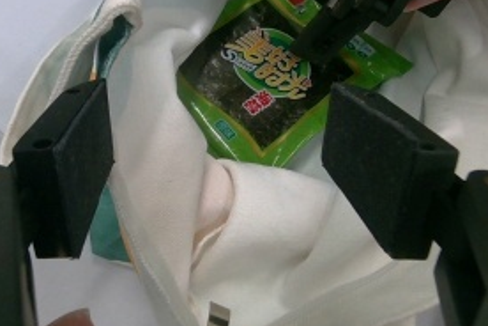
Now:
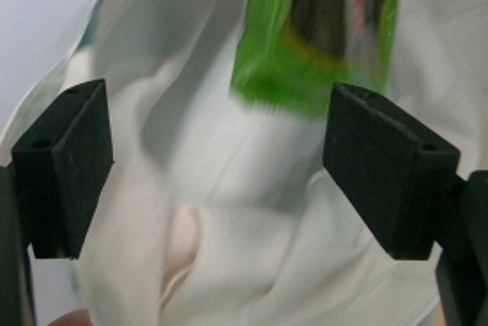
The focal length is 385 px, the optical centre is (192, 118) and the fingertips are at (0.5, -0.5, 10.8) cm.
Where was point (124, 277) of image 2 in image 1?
[158, 229]
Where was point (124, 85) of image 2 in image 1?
[157, 31]
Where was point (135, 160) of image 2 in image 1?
[169, 105]
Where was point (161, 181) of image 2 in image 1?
[196, 132]
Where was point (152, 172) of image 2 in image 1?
[187, 121]
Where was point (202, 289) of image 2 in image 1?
[234, 250]
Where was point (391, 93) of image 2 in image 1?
[426, 65]
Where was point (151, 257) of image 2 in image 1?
[184, 211]
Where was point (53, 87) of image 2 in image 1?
[75, 47]
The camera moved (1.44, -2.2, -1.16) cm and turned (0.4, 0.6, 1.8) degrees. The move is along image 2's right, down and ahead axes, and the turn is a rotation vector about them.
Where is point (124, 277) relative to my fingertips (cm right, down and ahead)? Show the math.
In image 1: (158, 229)
Lens distortion: small
With the camera's turn undone = (158, 229) rotated by (-0.4, -0.6, -1.8) degrees = (157, 233)
Shift in y = 233 - 277 = -44 px
Pixels from centre = 233 - 118 = 115 px
Depth = (focal length × move down - pixels from centre × move ahead) / shift = (385 × (-2.2) - 115 × (-1.16)) / (-44) = (-847 - (-133.4)) / (-44) = -713.6 / (-44) = 16.2 cm
Right of the camera = (x - centre x) × depth / focal length = (124 - 192) × 16.2 / 385 = -2.9 cm
Down from the camera = (y - centre y) × depth / focal length = (277 - 118) × 16.2 / 385 = 6.7 cm
From the fingertips = (right, down, depth) - fingertips = (-2.9, 6.7, 16.2) - (0.5, -0.5, 10.8) = (-3.4, 7.2, 5.4) cm
Between the fingers? no
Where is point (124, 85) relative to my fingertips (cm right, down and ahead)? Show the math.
In image 1: (157, 31)
Lens distortion: small
With the camera's turn undone = (157, 31) rotated by (-0.4, -0.6, -1.8) degrees = (150, 35)
Shift in y = 35 - 85 = -50 px
Pixels from centre = 35 - 118 = -83 px
Depth = (focal length × move down - pixels from centre × move ahead) / shift = (385 × (-2.2) - (-83) × (-1.16)) / (-50) = (-847 - 96.28) / (-50) = -943.28 / (-50) = 18.9 cm
Right of the camera = (x - centre x) × depth / focal length = (124 - 192) × 18.9 / 385 = -3.3 cm
Down from the camera = (y - centre y) × depth / focal length = (85 - 118) × 18.9 / 385 = -1.6 cm
From the fingertips = (right, down, depth) - fingertips = (-3.3, -1.6, 18.9) - (0.5, -0.5, 10.8) = (-3.8, -1.1, 8.1) cm
Between the fingers? no
